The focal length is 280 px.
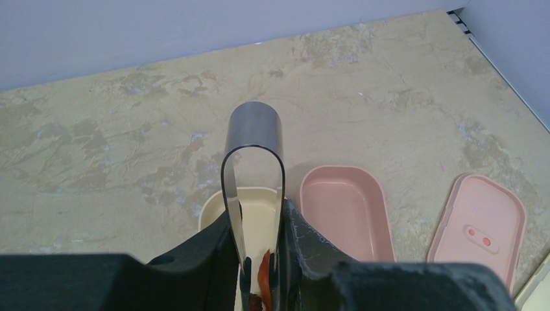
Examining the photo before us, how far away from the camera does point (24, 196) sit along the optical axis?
0.310 meters

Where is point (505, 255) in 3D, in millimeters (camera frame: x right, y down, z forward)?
(291, 126, 354)

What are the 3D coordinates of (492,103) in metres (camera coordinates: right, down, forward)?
(0.368, -0.093, 0.475)

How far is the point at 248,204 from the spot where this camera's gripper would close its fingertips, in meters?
0.191

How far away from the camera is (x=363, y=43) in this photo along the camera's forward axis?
1.611 ft

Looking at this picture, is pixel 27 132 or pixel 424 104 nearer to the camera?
pixel 27 132

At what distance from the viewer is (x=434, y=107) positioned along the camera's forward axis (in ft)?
1.483

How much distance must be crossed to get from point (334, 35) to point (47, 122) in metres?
0.450

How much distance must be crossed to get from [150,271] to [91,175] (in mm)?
355

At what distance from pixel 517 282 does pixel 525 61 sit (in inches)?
16.37

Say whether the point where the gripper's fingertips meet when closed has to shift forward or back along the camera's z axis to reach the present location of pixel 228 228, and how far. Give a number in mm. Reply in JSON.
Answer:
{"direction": "back", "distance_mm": 43}

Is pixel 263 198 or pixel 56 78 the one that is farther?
pixel 56 78

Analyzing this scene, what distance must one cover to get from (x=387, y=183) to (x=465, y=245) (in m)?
0.122

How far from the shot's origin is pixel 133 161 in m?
0.345

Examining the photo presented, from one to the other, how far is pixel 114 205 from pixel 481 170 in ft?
1.653

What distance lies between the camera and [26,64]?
1.133 feet

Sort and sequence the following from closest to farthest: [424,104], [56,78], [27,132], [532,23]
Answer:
[27,132] → [56,78] → [424,104] → [532,23]

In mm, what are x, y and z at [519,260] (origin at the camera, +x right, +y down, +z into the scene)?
(316, 135, 363)

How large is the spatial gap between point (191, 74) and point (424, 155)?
0.366 metres

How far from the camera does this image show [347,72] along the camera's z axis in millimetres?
457

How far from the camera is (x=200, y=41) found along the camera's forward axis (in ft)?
1.364

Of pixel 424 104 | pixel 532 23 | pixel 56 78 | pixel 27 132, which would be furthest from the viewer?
pixel 532 23

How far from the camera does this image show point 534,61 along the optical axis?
51.0 centimetres

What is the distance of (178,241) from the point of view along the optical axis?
0.314m

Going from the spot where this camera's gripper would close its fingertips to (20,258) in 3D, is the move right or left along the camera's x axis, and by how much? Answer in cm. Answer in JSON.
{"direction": "left", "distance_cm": 2.4}

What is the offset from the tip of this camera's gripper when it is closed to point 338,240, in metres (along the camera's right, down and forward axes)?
(0.079, 0.075, 0.187)

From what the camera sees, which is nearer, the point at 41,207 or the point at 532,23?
the point at 41,207
